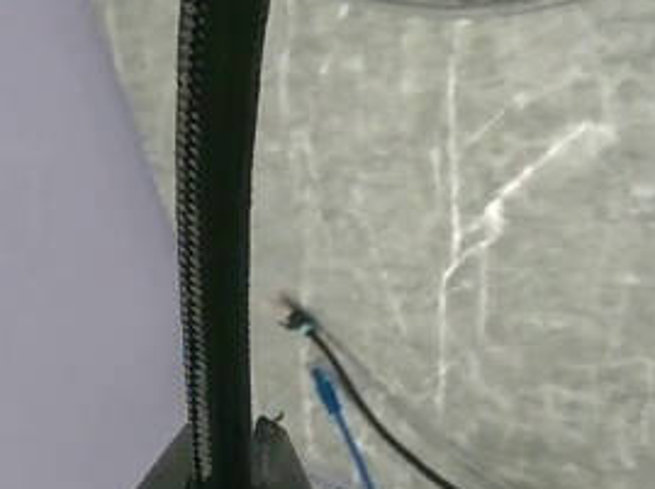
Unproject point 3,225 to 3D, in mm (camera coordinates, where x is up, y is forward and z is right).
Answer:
(16, 781, -268)

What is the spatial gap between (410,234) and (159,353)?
411 millimetres

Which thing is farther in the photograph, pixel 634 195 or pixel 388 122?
pixel 388 122

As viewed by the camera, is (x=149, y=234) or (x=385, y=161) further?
(x=149, y=234)

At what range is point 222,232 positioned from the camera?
0.312ft

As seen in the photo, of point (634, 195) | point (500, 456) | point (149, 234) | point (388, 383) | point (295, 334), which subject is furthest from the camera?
point (149, 234)

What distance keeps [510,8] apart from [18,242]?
1.679ft

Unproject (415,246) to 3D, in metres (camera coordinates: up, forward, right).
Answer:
(-0.002, 0.545, 0.049)

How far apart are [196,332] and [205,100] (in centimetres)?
2.6

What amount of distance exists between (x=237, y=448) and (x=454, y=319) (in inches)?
17.32

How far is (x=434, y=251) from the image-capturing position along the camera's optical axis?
0.531 m

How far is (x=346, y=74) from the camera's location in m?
0.526

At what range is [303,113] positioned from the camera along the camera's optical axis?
57.7cm

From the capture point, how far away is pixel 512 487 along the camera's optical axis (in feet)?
1.865

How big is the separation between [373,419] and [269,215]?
15.9 centimetres

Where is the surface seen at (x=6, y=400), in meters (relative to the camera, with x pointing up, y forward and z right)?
(-0.134, 0.802, -0.277)

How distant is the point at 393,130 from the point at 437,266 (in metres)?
0.080

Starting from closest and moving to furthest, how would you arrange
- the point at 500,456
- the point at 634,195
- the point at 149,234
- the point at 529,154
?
the point at 634,195 → the point at 529,154 → the point at 500,456 → the point at 149,234

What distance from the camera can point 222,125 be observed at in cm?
8.9

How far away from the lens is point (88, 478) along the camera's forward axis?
0.860 meters

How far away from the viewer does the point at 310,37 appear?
539mm

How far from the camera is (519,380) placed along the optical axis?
20.39 inches

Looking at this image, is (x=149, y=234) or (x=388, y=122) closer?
(x=388, y=122)
